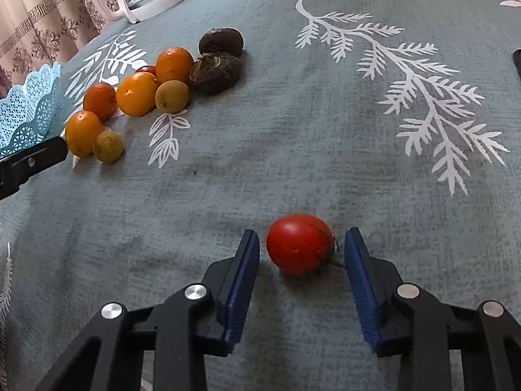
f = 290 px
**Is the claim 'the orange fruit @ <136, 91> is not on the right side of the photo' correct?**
yes

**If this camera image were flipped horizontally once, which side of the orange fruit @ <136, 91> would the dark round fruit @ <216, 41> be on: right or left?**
left

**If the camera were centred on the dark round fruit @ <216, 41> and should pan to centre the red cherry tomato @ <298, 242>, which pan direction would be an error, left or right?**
left

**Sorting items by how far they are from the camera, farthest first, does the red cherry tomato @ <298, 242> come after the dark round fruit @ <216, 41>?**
yes

